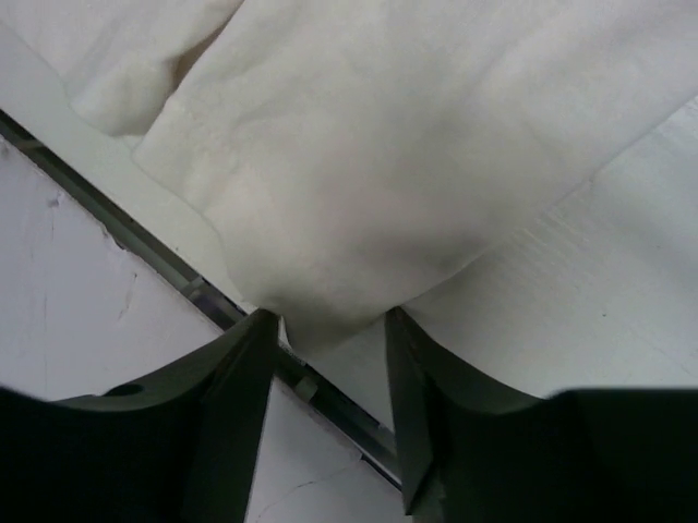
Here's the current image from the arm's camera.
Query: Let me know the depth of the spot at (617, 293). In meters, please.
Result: 0.121
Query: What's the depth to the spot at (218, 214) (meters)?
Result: 0.151
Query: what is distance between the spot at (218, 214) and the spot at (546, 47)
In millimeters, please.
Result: 112
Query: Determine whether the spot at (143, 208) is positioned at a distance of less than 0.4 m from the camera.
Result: yes
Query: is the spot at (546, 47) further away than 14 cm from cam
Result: no
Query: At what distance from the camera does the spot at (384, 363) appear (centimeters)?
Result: 15.5
